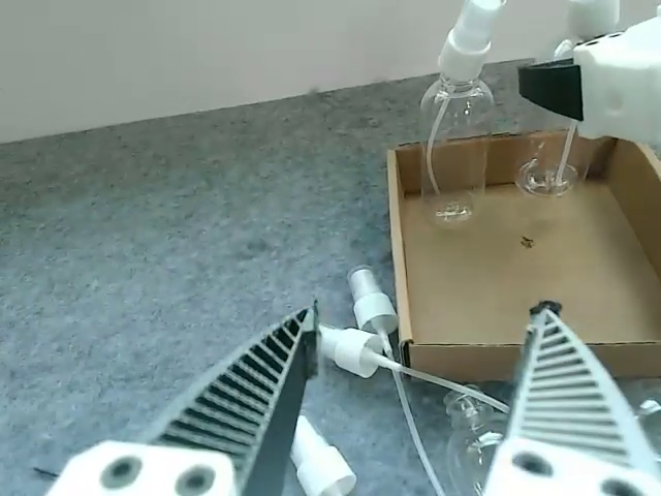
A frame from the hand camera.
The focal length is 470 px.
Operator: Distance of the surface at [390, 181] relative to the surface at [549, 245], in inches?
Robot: They're about 4.2 in apart.
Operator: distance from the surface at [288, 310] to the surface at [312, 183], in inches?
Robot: Looks like 4.7 in.
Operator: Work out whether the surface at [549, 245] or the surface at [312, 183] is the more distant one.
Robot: The farther one is the surface at [312, 183].
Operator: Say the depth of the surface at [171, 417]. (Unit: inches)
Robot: Roughly 3.5 in.
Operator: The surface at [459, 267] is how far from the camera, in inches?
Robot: I'd say 11.5 in.
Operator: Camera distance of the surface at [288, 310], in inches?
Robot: That's 11.5 in.
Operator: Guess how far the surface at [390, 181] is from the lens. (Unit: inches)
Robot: It's about 11.6 in away.
